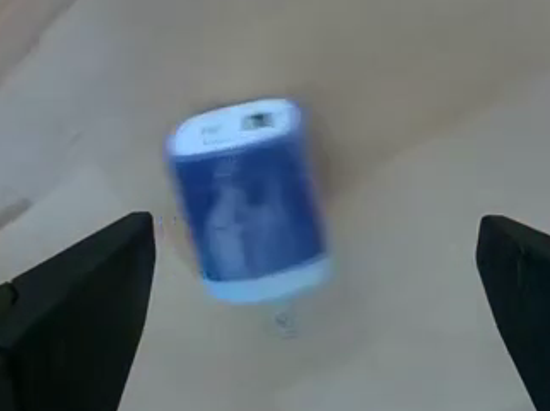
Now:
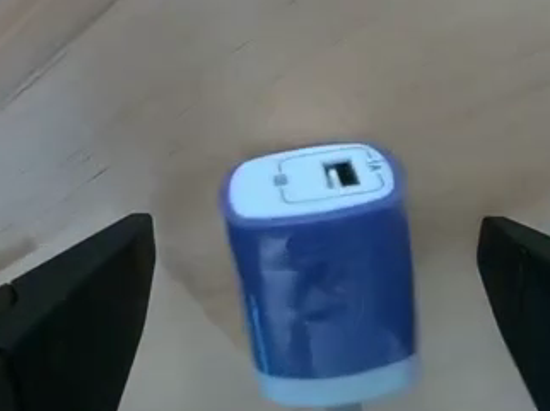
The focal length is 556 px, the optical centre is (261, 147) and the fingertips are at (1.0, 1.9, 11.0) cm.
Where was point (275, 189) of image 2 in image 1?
[204, 135]
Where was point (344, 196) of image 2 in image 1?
[253, 135]
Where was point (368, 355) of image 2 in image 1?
[287, 260]
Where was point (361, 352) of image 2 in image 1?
[281, 258]
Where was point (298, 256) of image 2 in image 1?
[222, 182]
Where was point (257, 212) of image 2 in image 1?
[188, 151]
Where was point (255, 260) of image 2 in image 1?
[190, 188]
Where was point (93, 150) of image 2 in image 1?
[69, 120]
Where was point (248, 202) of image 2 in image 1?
[183, 145]
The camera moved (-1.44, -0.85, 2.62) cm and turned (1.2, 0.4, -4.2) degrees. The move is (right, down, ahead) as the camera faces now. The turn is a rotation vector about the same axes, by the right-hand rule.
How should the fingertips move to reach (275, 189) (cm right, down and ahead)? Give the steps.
Match in image 1: (204, 135)
Lens distortion: small
With the camera's turn undone = (204, 135) rotated by (-1.2, -0.4, 4.2) degrees = (201, 142)
Shift in x = 201 − 275 = -74 px
Pixels from centre = 201 − 261 = -60 px
Depth = (focal length × move right − pixels from centre × move ahead) / shift = (556 × (-1.44) − (-60) × 2.62) / (-74) = (-800.64 − (-157.2)) / (-74) = -643.44 / (-74) = 8.7 cm
Right of the camera = (x − centre x) × depth / focal length = (275 − 261) × 8.7 / 556 = 0.2 cm
Down from the camera = (y − centre y) × depth / focal length = (189 − 147) × 8.7 / 556 = 0.7 cm
From the fingertips = (right, down, depth) − fingertips = (0.2, 0.7, 8.7) − (1.0, 1.9, 11.0) = (-0.8, -1.2, -2.3) cm
Between the fingers? no
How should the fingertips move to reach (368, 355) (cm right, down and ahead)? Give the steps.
Match in image 1: (287, 260)
Lens distortion: small
With the camera's turn undone = (287, 260) rotated by (-1.2, -0.4, 4.2) degrees = (274, 274)
Shift in x = 274 − 368 = -94 px
Pixels from centre = 274 − 261 = 13 px
Depth = (focal length × move right − pixels from centre × move ahead) / shift = (556 × (-1.44) − 13 × 2.62) / (-94) = (-800.64 − 34.06) / (-94) = -834.7 / (-94) = 8.9 cm
Right of the camera = (x − centre x) × depth / focal length = (368 − 261) × 8.9 / 556 = 1.7 cm
Down from the camera = (y − centre y) × depth / focal length = (355 − 147) × 8.9 / 556 = 3.3 cm
From the fingertips = (right, down, depth) − fingertips = (1.7, 3.3, 8.9) − (1.0, 1.9, 11.0) = (0.7, 1.4, -2.1) cm
Between the fingers? yes
